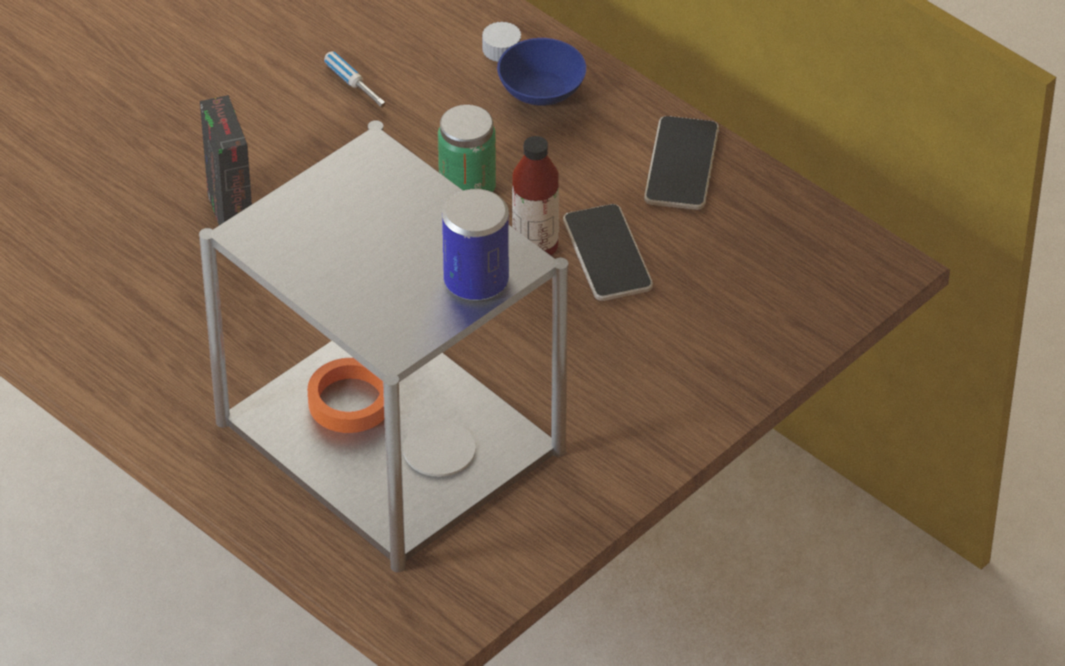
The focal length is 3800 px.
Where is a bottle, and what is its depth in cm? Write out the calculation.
Position in the image: (537, 196)
Edges: (512, 195), (558, 195)
Apparent size = 558 − 512 = 46 px
Physical size ≈ 5.7 cm
Depth = focal length × physical size ÷ apparent size = 3800 × 5.7 ÷ 46 = 470.9 cm
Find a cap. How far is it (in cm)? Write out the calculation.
Position in the image: (499, 39)
Edges: (483, 52), (514, 24)
Apparent size = √((514 − 483)² + (52 − 24)²) = 42 px
Physical size ≈ 5.6 cm
Depth = focal length × physical size ÷ apparent size = 3800 × 5.6 ÷ 42 = 506.7 cm
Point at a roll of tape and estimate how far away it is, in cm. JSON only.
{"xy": [339, 417], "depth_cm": 453.0}
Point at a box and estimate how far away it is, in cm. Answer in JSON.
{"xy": [225, 159], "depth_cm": 467.7}
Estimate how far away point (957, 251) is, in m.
4.974
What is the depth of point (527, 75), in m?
4.992
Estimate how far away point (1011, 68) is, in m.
4.694
